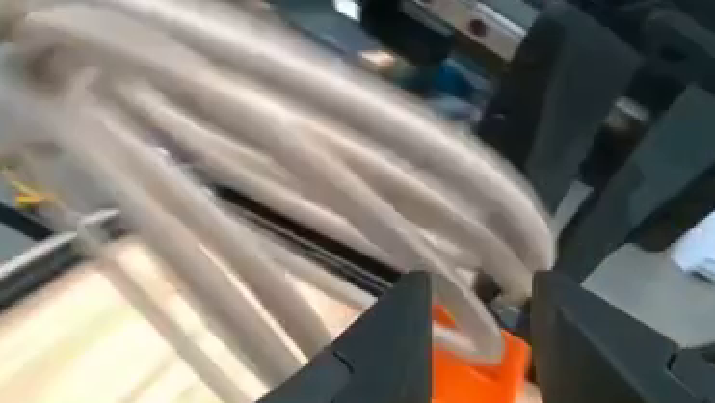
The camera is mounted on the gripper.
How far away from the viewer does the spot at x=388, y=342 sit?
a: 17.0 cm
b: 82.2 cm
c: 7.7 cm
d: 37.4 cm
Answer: c: 7.7 cm
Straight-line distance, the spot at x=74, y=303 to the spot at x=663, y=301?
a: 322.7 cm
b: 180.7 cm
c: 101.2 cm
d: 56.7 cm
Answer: a: 322.7 cm
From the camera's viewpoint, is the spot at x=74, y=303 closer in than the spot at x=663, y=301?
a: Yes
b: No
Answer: a: Yes
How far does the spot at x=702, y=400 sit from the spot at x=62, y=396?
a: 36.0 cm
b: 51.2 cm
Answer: b: 51.2 cm
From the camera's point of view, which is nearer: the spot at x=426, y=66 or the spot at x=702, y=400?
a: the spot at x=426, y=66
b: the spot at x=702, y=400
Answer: b: the spot at x=702, y=400
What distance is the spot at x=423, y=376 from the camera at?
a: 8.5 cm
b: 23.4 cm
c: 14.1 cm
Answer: a: 8.5 cm
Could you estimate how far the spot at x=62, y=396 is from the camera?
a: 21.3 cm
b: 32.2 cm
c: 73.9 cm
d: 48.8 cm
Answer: d: 48.8 cm
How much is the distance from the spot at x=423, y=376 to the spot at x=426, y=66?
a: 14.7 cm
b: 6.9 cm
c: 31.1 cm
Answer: a: 14.7 cm
